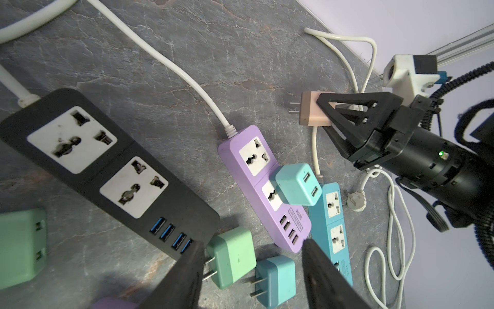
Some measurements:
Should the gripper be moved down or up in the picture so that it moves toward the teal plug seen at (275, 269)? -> down
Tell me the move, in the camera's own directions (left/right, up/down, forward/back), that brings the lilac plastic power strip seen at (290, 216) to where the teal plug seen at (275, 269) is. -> left 2.3 centimetres / down 5.2 centimetres / back 2.1 centimetres
